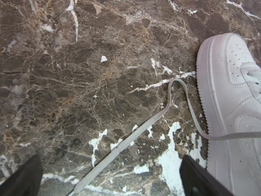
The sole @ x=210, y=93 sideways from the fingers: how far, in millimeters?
166 millimeters to the right
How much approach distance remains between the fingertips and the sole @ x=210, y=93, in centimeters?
Approx. 14.0 centimeters
